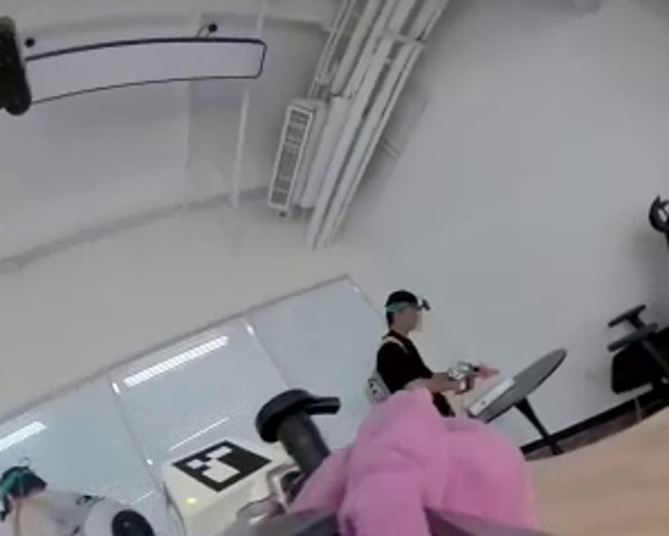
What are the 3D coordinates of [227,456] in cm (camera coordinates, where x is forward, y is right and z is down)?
(21.6, -8.0, 13.1)

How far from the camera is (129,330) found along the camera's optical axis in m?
2.306

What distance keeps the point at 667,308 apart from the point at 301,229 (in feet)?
9.916

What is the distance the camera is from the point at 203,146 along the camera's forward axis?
8.700 ft

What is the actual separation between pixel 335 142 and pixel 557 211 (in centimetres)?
160.8

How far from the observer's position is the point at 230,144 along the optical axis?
2769 mm

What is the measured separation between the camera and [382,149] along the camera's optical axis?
9.497 feet

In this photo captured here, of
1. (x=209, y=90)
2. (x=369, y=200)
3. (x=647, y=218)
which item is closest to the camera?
(x=647, y=218)

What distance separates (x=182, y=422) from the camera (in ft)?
6.672

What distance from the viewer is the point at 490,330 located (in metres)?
2.361

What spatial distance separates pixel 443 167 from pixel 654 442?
2370 millimetres

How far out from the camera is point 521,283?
2.087 m

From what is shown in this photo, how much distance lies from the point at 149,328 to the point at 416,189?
2.288 metres

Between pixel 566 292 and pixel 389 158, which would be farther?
pixel 389 158

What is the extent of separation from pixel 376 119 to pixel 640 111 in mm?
1681

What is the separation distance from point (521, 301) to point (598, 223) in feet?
2.415

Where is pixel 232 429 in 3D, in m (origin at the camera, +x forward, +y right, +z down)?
(2.092, -0.717, 1.056)

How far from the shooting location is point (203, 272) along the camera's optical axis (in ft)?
9.197

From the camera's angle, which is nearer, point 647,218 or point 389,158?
point 647,218

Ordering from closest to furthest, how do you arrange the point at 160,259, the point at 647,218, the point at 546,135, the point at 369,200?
1. the point at 647,218
2. the point at 546,135
3. the point at 160,259
4. the point at 369,200

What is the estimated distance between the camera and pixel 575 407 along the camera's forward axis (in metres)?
1.854

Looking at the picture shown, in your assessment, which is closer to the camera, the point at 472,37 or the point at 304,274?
the point at 472,37

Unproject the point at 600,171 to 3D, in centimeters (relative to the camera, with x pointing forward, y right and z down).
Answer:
(155.8, 143.3, -60.6)
